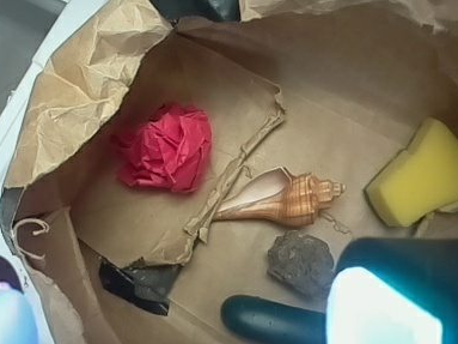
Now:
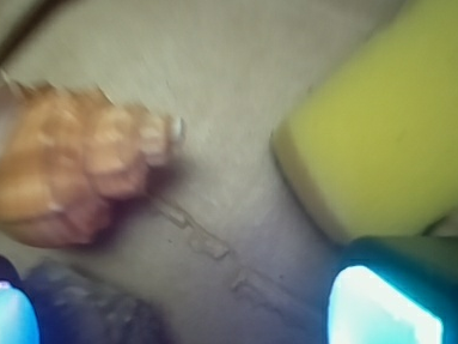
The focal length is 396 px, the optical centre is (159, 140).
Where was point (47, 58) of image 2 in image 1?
[269, 153]
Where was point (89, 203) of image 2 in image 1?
[318, 210]
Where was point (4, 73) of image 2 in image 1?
[250, 159]
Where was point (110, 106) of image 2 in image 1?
[321, 179]
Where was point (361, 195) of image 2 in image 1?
[401, 208]
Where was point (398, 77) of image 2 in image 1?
[411, 172]
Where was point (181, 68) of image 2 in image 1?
[326, 159]
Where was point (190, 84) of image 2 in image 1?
[330, 166]
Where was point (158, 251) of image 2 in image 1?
[322, 230]
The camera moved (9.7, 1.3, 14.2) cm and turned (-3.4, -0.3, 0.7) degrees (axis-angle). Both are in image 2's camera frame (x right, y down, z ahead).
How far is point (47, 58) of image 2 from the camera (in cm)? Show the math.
In image 1: (269, 153)
Lens distortion: small
Without the rotation = (269, 153) rotated by (3.4, 0.3, -0.7) degrees = (271, 128)
Shift in x = 271 − 47 = 224 px
Pixels from centre = 271 − 159 = 112 px
Depth = (focal length × move right − pixels from centre × move ahead) / shift = (396 × 9.7 − 112 × 14.2) / 224 = (3841.2 − 1590.4) / 224 = 2250.8 / 224 = 10.0 cm
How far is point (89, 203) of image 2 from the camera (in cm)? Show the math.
In image 1: (318, 210)
Lens distortion: small
Without the rotation = (318, 210) rotated by (3.4, 0.3, -0.7) degrees = (320, 184)
Shift in x = 320 − 89 = 231 px
Pixels from centre = 320 − 159 = 161 px
Depth = (focal length × move right − pixels from centre × move ahead) / shift = (396 × 9.7 − 161 × 14.2) / 231 = (3841.2 − 2286.2) / 231 = 1555 / 231 = 6.7 cm
